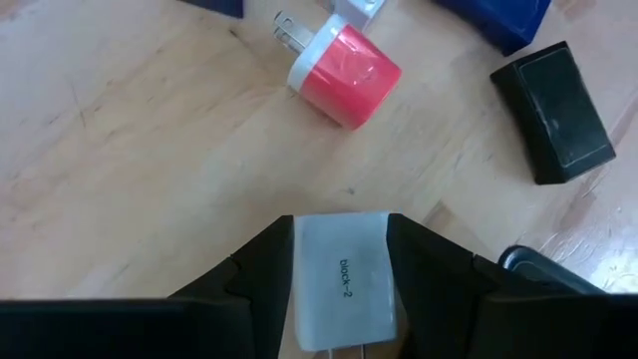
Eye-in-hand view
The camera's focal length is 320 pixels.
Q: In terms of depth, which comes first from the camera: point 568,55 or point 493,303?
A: point 493,303
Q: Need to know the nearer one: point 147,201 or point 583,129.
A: point 147,201
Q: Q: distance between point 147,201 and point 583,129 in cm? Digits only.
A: 19.9
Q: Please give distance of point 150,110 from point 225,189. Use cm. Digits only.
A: 4.4
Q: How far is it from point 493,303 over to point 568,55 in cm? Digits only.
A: 16.0
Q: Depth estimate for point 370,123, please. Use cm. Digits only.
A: 14.9
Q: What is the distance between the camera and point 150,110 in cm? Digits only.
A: 13.1
